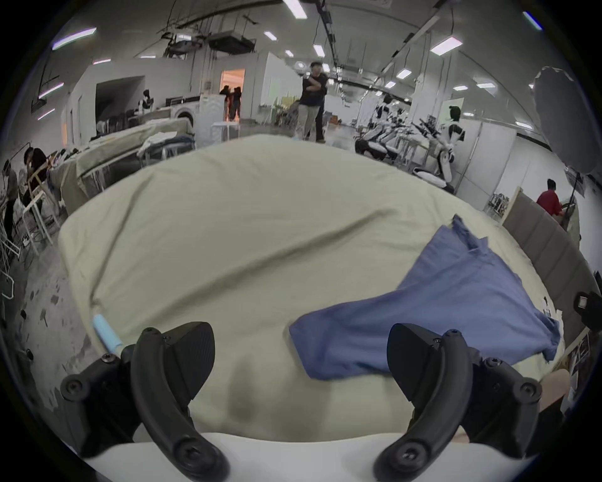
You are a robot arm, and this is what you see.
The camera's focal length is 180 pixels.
Let me know the depth of the point at column 394, row 307. In mm, please.

~172 mm.

How far is the point at column 366, row 357 from me, looking through this camera? In mm, please.

~127 mm.

Ranking the point at column 334, row 283 and the point at column 315, row 152 by distance from the camera, which comes out farther?

The point at column 315, row 152.

I'm trying to figure out if the point at column 152, row 269 or the point at column 206, row 107 is closer to the camera. Which?

The point at column 152, row 269.

